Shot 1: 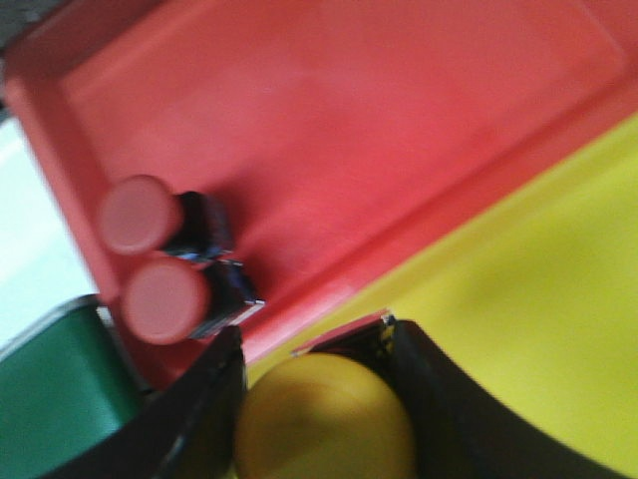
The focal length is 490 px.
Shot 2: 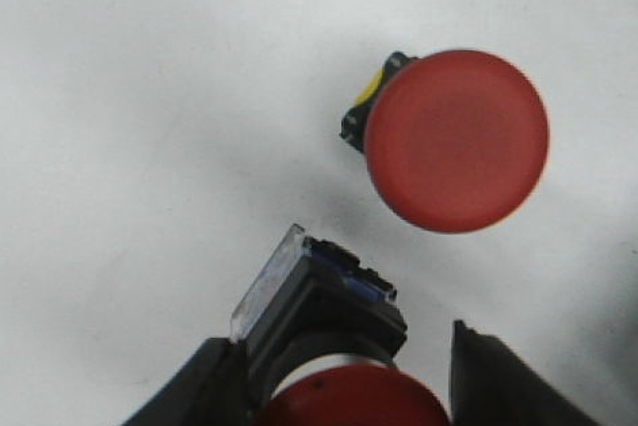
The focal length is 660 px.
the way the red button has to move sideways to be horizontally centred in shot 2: left.
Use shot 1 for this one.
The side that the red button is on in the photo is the left.
